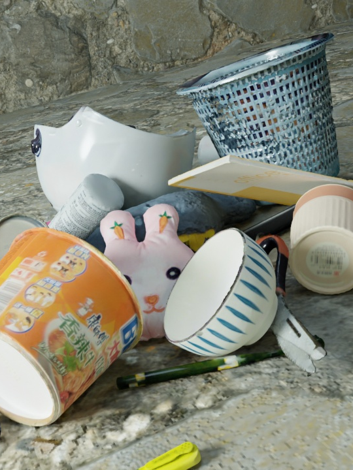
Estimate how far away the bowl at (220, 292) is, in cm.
53.7
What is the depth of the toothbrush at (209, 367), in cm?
53.0
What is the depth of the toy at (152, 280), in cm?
62.8
